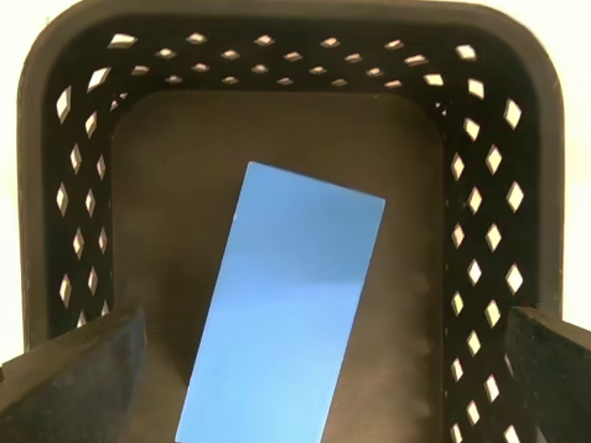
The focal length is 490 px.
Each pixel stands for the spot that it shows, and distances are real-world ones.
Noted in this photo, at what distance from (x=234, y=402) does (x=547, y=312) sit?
0.09 meters

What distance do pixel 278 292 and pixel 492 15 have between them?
91 mm

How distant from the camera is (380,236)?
181 mm

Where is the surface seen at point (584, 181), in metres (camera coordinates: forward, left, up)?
(0.195, -0.114, 0.015)

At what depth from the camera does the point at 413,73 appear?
162 millimetres

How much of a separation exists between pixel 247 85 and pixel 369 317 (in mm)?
94

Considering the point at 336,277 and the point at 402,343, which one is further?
the point at 402,343

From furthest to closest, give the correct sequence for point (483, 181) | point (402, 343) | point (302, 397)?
point (402, 343)
point (483, 181)
point (302, 397)

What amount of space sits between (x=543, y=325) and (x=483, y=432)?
0.08 metres

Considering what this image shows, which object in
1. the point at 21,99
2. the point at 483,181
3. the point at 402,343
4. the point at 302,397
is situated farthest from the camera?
the point at 402,343

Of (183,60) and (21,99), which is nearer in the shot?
(21,99)

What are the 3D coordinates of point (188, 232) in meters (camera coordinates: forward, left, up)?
(0.172, 0.038, -0.004)

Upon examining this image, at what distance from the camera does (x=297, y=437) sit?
13.3 centimetres

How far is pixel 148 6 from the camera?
0.390 feet

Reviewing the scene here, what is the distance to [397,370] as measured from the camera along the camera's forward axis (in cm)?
18.1

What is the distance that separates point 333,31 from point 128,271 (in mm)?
104

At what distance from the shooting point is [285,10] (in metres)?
0.12

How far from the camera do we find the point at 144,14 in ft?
0.39

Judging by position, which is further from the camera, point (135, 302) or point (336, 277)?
point (135, 302)

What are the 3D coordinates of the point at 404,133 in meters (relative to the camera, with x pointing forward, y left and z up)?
(0.182, -0.040, 0.032)

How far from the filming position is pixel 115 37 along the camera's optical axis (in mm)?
126

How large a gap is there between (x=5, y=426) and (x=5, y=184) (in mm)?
129

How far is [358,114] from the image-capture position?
0.590ft
